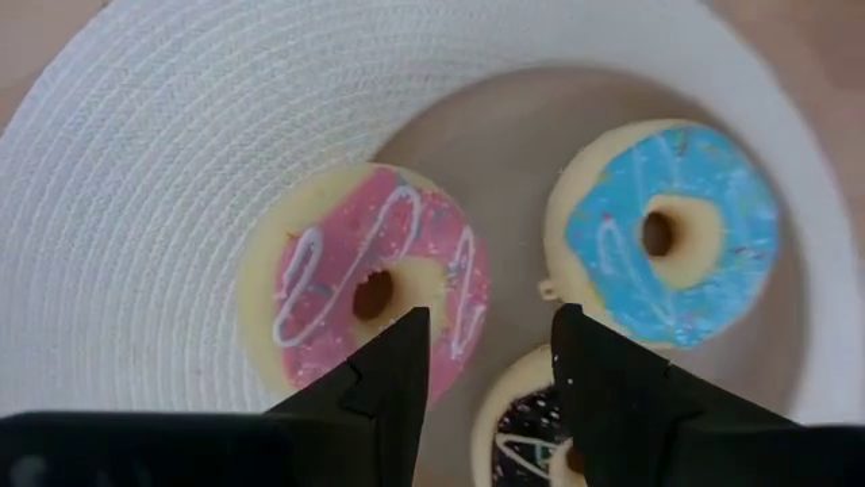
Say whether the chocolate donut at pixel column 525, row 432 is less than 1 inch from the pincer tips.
nope

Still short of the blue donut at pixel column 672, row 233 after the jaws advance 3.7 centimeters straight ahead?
yep

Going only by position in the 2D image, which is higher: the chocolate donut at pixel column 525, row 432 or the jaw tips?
the jaw tips

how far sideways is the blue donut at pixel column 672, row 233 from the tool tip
right 79 millimeters

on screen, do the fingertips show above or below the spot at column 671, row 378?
above

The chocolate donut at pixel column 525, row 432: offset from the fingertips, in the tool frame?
right 21 millimeters; down 58 millimeters; forward 26 millimeters

